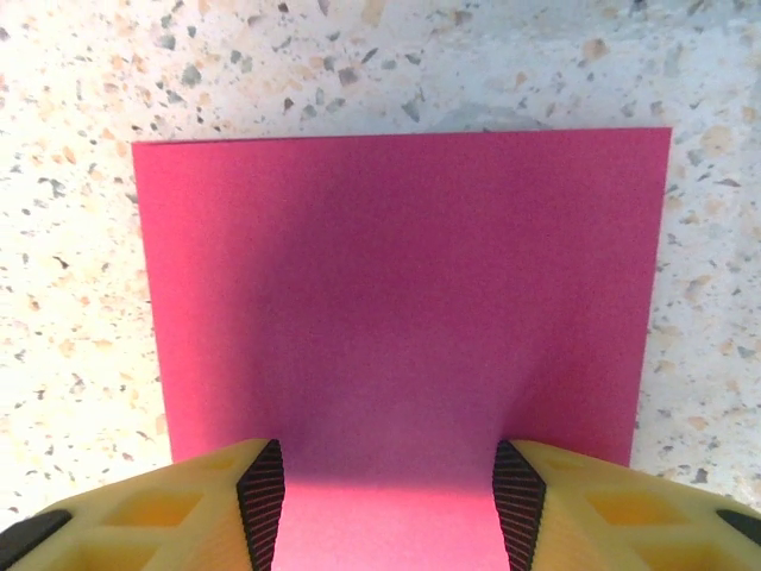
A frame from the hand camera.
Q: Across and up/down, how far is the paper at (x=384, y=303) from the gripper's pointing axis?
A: 0.1 cm left and 3.1 cm up
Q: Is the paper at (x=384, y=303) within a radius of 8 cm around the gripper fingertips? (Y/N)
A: Y
